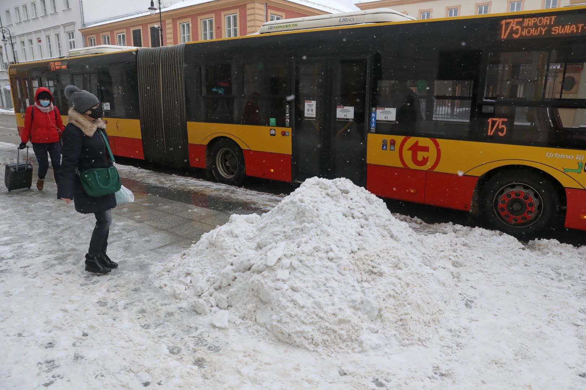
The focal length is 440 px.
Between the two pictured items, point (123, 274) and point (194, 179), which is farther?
point (194, 179)

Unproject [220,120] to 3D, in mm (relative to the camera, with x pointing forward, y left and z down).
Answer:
(9695, 1596, -1632)

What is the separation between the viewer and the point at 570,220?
235 inches

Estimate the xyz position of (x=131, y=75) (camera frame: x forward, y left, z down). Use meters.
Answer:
(11.45, 4.20, -3.11)

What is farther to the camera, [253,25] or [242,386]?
[253,25]

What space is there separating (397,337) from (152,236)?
3.91m

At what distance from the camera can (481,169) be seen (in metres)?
6.54

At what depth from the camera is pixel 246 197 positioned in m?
8.85

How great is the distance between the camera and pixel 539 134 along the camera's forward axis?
6039 mm

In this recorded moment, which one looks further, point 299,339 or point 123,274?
point 123,274

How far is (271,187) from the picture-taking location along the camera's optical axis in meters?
9.98

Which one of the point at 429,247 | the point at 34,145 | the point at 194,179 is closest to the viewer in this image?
the point at 429,247

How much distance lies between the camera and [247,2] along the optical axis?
108 feet

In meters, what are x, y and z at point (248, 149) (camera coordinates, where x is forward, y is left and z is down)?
(9.34, 0.94, -0.96)

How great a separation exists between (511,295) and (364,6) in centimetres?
4234

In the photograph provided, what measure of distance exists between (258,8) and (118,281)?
31.9 metres

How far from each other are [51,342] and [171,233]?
9.41 ft

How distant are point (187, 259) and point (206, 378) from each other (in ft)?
6.47

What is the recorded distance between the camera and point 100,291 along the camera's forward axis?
4.47 meters

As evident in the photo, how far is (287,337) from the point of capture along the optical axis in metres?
3.56

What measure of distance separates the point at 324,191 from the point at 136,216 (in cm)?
368

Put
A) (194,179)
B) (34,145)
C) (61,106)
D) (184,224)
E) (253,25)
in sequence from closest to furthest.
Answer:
(184,224)
(34,145)
(194,179)
(61,106)
(253,25)

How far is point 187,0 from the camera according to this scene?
129ft
